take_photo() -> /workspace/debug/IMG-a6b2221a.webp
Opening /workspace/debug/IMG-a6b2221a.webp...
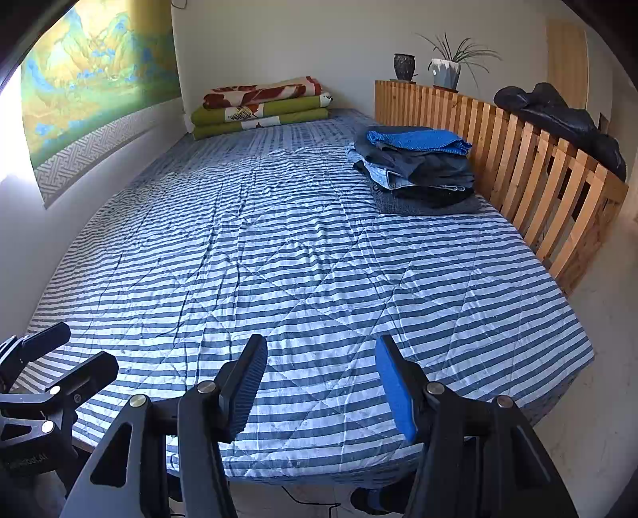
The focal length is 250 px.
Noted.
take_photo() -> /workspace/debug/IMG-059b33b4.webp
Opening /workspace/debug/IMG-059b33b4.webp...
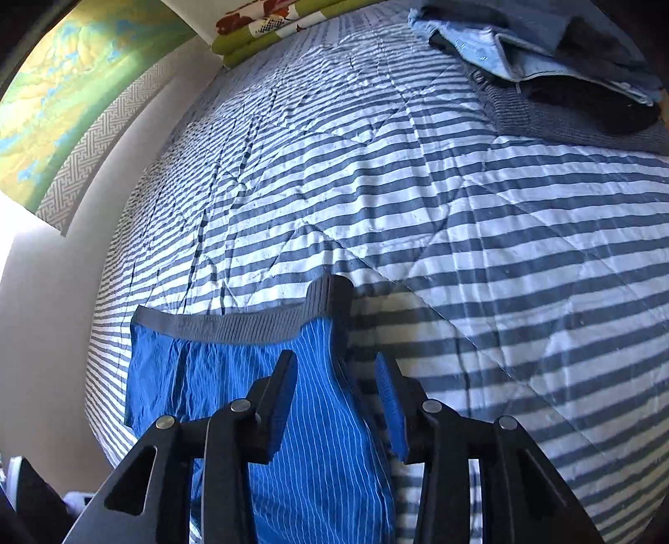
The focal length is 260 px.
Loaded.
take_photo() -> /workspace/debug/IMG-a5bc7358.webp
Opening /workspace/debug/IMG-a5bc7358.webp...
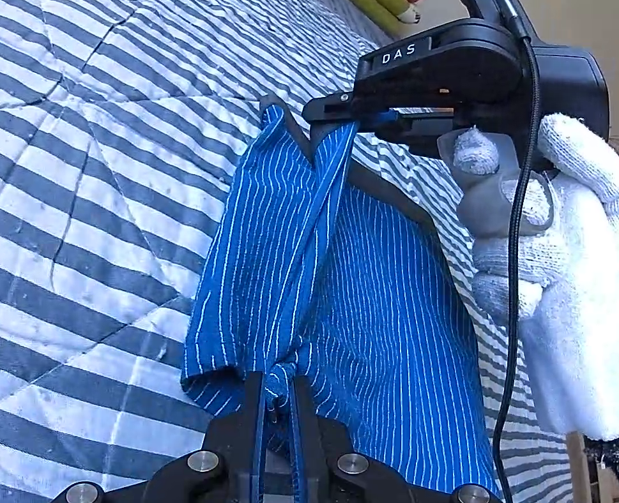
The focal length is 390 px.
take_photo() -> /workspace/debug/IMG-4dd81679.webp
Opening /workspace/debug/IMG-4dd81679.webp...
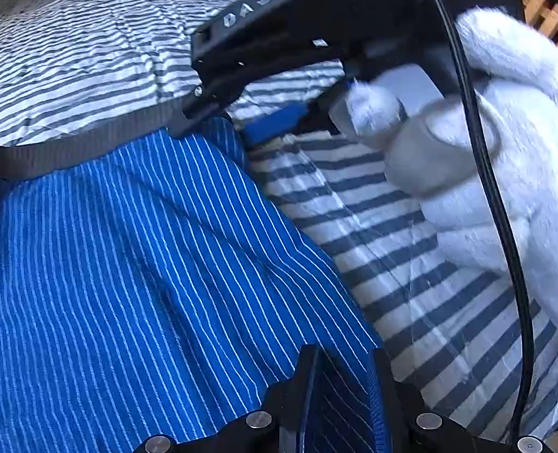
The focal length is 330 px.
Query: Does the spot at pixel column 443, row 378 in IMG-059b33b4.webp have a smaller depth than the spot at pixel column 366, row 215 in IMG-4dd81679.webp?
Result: yes
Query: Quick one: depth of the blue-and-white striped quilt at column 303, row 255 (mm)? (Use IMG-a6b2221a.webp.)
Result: 413 mm
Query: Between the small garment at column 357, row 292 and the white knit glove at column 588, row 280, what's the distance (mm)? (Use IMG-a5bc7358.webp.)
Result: 119 mm
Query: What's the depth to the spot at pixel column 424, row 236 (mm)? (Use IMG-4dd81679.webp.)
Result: 213 mm
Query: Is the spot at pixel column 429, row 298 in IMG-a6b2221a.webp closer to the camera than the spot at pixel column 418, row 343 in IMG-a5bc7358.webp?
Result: no
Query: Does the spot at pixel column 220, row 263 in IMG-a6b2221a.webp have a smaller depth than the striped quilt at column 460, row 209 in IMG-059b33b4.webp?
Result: no
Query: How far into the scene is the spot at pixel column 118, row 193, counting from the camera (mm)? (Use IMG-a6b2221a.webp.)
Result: 784 mm
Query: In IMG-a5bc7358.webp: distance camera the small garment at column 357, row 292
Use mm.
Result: 209 mm
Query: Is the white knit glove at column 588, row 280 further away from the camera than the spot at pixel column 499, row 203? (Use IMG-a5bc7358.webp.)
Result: no
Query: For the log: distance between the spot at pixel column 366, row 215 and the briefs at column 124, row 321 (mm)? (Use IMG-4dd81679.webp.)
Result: 157 mm
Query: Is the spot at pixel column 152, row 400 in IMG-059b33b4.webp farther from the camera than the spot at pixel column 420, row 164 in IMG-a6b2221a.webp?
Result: no
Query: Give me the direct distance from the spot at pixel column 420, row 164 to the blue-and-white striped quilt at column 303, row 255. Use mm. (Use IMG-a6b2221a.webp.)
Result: 271 mm
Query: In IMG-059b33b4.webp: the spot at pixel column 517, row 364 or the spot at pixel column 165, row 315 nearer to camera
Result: the spot at pixel column 517, row 364
